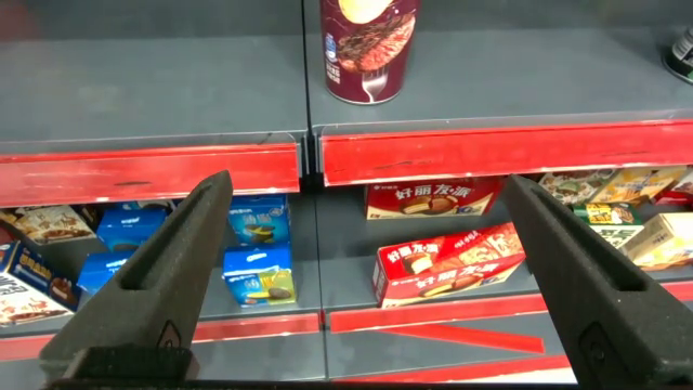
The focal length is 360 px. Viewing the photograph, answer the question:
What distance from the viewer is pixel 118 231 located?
18.64 inches

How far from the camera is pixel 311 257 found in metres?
0.57

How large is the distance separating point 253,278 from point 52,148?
255mm

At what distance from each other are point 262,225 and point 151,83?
0.28m

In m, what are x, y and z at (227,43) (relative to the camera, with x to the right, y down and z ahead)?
(-0.109, -0.140, 0.334)

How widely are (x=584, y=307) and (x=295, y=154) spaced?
0.21 meters

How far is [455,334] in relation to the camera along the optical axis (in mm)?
808

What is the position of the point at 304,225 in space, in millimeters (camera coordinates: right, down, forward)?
(-67, 56, 608)

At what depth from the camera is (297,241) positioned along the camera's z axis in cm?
59.1

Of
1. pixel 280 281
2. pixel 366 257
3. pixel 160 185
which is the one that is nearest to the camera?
pixel 160 185

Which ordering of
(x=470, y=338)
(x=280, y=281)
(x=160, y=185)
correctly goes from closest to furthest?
(x=160, y=185) < (x=280, y=281) < (x=470, y=338)

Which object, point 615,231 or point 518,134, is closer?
point 518,134

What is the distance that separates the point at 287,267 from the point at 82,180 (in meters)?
0.24

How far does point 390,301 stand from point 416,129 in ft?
1.06

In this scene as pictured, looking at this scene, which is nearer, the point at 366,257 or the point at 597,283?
the point at 597,283

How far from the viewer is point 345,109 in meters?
0.27

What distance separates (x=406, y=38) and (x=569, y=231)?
18.3cm

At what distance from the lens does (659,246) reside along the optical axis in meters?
0.52

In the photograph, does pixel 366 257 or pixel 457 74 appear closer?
pixel 457 74

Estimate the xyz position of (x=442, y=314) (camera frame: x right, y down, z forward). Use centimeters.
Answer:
(15.3, 18.9, 55.1)

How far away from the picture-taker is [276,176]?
26.2 cm

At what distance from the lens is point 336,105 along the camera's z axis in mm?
274

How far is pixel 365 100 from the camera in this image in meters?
0.27
